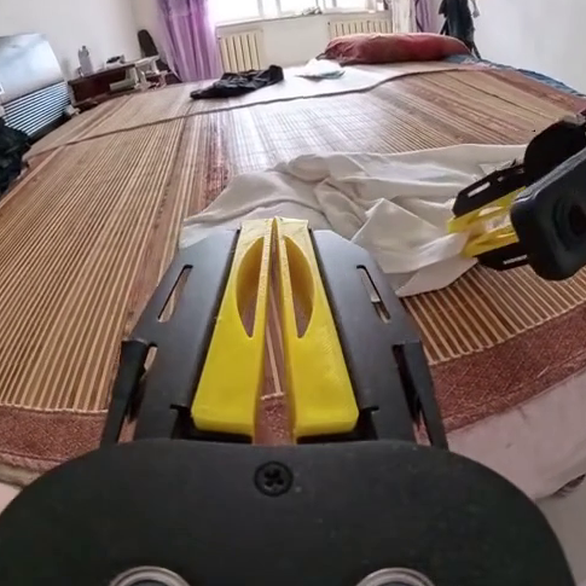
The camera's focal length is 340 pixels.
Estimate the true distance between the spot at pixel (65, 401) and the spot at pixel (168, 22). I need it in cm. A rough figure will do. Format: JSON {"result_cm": 436}
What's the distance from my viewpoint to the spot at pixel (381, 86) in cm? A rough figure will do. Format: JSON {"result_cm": 101}
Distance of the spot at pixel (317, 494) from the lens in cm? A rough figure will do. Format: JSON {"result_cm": 5}
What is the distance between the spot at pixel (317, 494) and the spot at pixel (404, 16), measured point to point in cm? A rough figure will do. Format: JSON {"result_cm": 394}
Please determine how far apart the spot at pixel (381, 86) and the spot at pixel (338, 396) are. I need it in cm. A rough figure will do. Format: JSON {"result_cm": 122}
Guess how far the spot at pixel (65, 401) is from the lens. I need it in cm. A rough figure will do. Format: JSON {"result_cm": 28}
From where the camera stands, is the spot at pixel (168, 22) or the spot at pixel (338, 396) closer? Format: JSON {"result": "spot at pixel (338, 396)"}
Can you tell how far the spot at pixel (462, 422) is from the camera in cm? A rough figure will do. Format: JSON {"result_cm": 25}
